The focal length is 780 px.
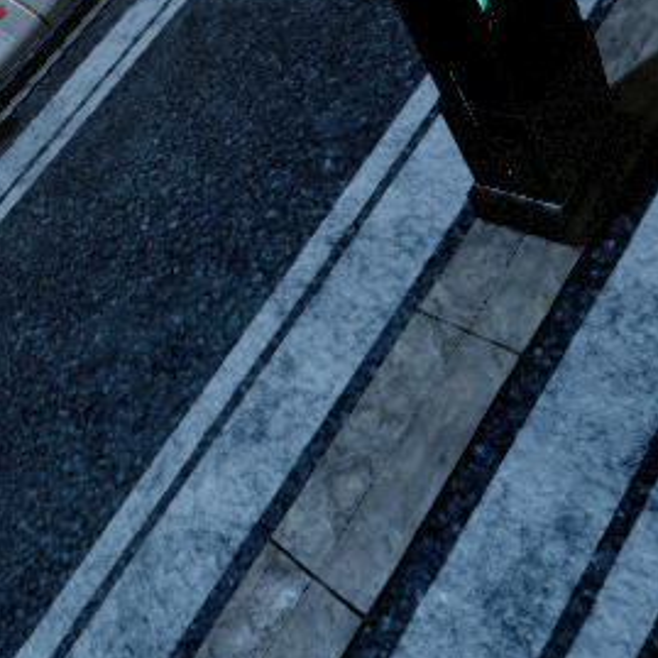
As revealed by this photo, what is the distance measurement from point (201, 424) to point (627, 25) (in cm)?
307

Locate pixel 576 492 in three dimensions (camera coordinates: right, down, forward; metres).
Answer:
(0.91, 0.58, 3.24)

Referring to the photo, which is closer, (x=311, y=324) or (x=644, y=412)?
(x=644, y=412)

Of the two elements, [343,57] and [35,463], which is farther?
[343,57]

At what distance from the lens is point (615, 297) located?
11.7ft

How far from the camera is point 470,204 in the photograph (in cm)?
386

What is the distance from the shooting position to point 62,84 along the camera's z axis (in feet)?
21.6

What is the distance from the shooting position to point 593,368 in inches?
136

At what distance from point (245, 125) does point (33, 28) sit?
123 inches

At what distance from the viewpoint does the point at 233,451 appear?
3.97 m

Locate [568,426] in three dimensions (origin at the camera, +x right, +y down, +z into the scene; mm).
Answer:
(931, 354, 3376)

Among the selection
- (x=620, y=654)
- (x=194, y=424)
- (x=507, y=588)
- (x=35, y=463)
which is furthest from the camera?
(x=35, y=463)

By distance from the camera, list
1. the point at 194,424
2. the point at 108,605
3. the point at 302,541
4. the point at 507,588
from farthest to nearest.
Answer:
1. the point at 194,424
2. the point at 108,605
3. the point at 302,541
4. the point at 507,588

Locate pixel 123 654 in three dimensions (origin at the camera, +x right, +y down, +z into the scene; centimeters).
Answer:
(-95, 142, 372)

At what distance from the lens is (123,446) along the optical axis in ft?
14.0

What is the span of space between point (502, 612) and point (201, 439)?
164cm

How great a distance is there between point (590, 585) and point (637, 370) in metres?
0.84

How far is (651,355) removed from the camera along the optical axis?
3.36 metres

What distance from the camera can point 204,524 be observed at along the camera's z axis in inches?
152

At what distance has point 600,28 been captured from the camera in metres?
4.23

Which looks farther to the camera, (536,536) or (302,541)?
(302,541)

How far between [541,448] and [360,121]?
2.27 meters

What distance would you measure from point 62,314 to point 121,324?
55 cm
